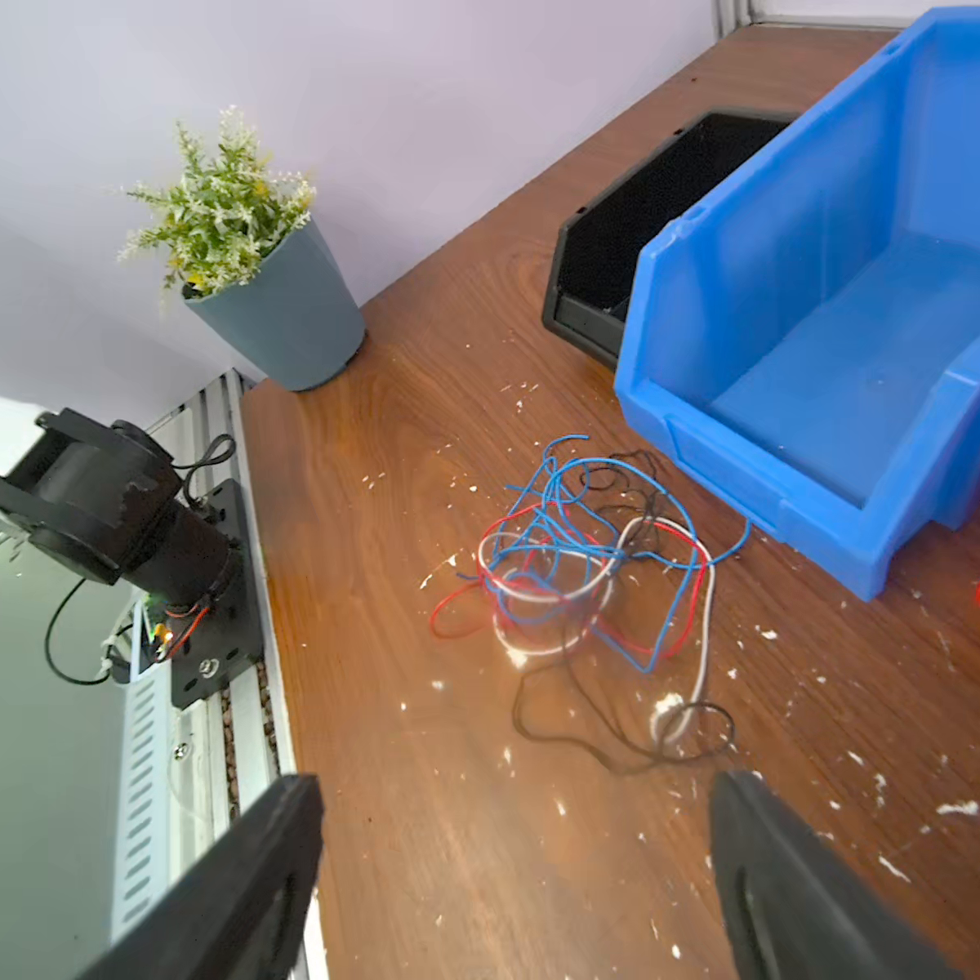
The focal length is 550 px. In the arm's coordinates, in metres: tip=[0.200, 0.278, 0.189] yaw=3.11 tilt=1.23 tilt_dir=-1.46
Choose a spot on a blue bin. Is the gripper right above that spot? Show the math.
Blue bin: at (893, 287)
Where the gripper would land: (658, 930)
Gap right in the image ≈ 0.206 m
Gap up in the image ≈ 0.296 m
Image right, in the arm's axes = (cos(yaw), sin(yaw)) = (cos(3.11), sin(3.11)) = (-1.000, 0.032)
Image up, in the arm's axes = (-sin(yaw), cos(yaw)) = (-0.032, -1.000)
Move = gap right × image right + gap up × image up = 0.206 × (-1.000, 0.032) + 0.296 × (-0.032, -1.000) = (-0.215, -0.289) m
Goal = tip + move = (0.200, 0.278) + (-0.215, -0.289) = (-0.015, -0.011) m
Length of the move = √((-0.215)² + (-0.289)²) = 0.360 m
Lined up (within 0.02 m)? 0.360 ≥ 0.02, so no
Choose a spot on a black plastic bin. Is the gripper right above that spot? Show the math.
Black plastic bin: at (610, 229)
Where the gripper would land: (658, 930)
Gap right in the image ≈ 0.052 m, ignoring height (the point only appears left of the landing spot because of the viewpoint)
Gap up in the image ≈ 0.382 m
Image right, in the arm's axes = (cos(yaw), sin(yaw)) = (cos(3.11), sin(3.11)) = (-1.000, 0.032)
Image up, in the arm's axes = (-sin(yaw), cos(yaw)) = (-0.032, -1.000)
Move = gap right × image right + gap up × image up = 0.052 × (-1.000, 0.032) + 0.382 × (-0.032, -1.000) = (-0.064, -0.380) m
Goal = tip + move = (0.200, 0.278) + (-0.064, -0.380) = (0.136, -0.102) m
Length of the move = √((-0.064)² + (-0.380)²) = 0.385 m
Lined up (within 0.02 m)? 0.385 ≥ 0.02, so no
